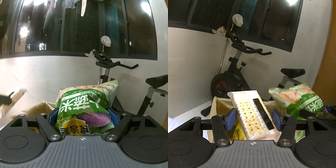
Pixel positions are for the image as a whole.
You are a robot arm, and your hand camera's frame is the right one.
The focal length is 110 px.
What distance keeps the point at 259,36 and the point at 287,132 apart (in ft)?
4.862

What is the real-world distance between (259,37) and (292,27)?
18.71 inches

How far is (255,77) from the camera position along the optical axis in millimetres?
1377

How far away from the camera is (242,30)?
4.849ft

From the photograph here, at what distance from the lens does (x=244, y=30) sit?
147.6 cm

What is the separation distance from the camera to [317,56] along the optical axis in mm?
998

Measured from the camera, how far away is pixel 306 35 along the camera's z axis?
101.9 centimetres

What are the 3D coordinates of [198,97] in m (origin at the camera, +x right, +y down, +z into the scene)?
(-0.716, 0.171, 1.267)

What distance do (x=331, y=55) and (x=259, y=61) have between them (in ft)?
2.965

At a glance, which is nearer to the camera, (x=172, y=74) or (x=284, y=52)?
(x=172, y=74)

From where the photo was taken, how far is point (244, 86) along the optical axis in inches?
45.74

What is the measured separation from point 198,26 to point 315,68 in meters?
1.435

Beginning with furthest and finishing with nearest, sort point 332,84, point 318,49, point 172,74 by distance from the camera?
point 318,49 > point 172,74 > point 332,84

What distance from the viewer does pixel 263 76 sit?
132.5cm

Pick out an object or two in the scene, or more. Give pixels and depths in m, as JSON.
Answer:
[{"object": "cracker packet", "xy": [298, 101], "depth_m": 0.220}]

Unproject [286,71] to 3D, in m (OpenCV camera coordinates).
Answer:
(0.322, -0.114, 0.931)

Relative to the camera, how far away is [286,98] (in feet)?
0.775

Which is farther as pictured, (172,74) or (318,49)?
(318,49)
